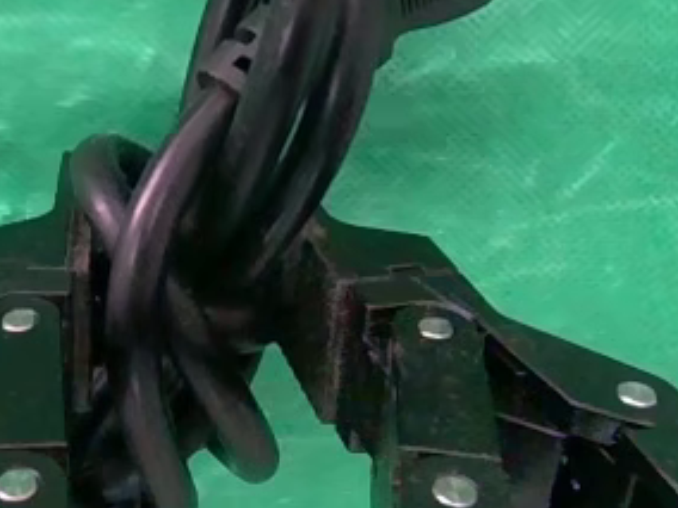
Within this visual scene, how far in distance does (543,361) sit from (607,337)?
1.97 inches

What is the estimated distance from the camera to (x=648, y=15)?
15.5 centimetres

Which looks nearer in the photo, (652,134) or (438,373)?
(438,373)

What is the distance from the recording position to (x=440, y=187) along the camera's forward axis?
16.1 cm

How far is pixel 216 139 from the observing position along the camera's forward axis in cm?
13.2

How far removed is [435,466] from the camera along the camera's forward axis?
0.342 feet

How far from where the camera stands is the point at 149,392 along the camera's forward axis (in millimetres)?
135

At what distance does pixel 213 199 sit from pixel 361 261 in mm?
21

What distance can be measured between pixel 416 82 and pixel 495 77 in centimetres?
1.1

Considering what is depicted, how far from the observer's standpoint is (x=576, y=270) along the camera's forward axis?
0.169 meters

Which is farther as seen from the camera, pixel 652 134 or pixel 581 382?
pixel 652 134

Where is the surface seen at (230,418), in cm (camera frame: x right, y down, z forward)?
(-1.5, 2.2, 14.4)

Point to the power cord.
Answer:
(280, 79)

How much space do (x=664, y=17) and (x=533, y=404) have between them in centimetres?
6.3

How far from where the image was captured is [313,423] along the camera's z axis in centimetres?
17.5

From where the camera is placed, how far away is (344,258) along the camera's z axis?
0.461ft

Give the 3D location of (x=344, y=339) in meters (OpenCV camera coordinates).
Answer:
(0.000, 0.011, 0.135)
